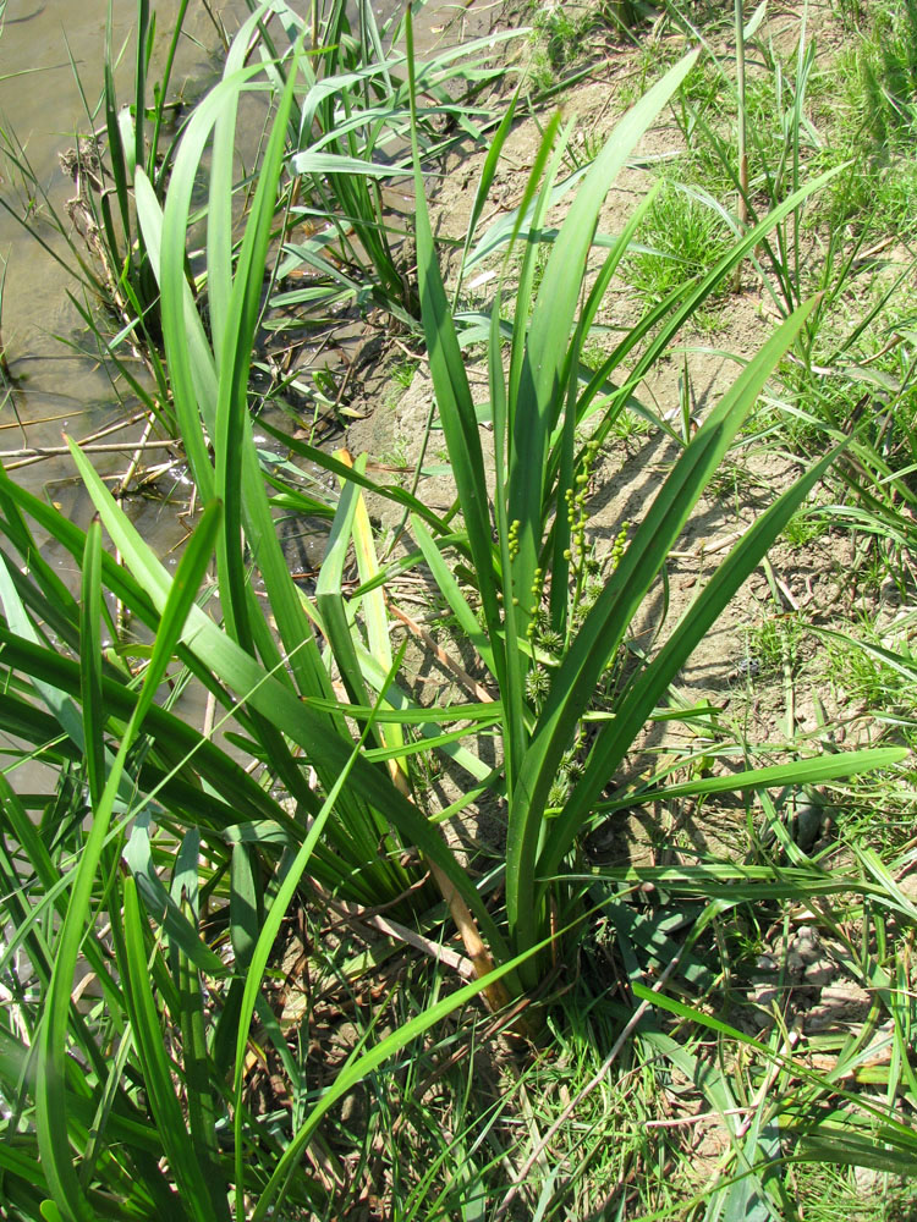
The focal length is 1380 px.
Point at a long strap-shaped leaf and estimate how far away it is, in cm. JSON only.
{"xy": [619, 620], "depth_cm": 97.0}
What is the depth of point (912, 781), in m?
1.237
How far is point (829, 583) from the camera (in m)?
1.405
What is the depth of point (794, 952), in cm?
119.9
